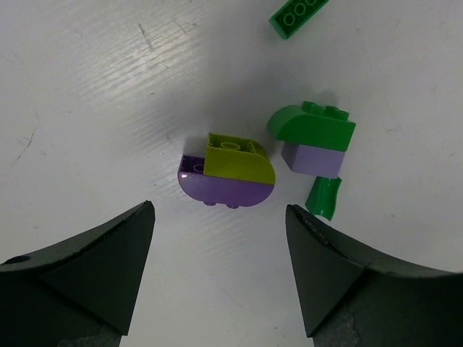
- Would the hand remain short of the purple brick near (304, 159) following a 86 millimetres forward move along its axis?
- Nope.
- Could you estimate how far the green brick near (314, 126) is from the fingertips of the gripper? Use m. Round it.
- 0.08 metres.
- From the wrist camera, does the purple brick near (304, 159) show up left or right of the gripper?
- Right.
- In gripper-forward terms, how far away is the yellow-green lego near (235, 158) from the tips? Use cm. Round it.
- 4 centimetres.
